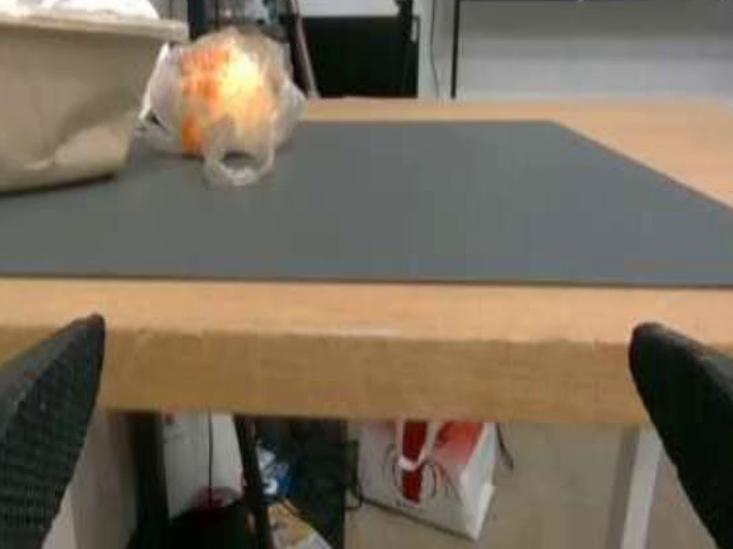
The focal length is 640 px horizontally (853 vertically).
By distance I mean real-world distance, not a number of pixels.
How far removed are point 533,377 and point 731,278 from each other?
0.260 ft

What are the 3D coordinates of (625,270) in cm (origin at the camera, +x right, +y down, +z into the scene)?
(8.3, -0.1, 21.4)

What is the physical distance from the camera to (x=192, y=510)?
129.2cm

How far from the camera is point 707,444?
10.3 centimetres

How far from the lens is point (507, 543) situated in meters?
1.409

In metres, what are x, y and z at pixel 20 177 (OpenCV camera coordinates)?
(-0.179, -0.038, 0.317)

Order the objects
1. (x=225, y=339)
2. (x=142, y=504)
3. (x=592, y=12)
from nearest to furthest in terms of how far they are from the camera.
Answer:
(x=225, y=339), (x=142, y=504), (x=592, y=12)

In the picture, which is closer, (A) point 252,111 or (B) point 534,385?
(B) point 534,385

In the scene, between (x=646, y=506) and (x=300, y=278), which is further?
(x=646, y=506)

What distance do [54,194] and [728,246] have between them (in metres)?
0.302

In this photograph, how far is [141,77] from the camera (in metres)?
0.341

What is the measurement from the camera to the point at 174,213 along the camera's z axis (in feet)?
0.940

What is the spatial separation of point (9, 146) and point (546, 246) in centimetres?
25.6

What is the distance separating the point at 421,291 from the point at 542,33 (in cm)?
290.9

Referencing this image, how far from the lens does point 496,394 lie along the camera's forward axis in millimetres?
179

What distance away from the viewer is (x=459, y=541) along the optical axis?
55.43 inches

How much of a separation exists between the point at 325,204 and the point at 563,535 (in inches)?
52.12

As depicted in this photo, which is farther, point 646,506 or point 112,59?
point 646,506

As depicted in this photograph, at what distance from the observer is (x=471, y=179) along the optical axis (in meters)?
0.346

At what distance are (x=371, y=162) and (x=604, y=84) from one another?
9.276 ft

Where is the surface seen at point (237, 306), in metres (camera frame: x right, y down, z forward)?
(-0.039, 0.007, 0.189)

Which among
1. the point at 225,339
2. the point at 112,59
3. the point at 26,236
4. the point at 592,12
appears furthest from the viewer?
the point at 592,12

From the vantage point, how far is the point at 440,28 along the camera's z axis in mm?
2777
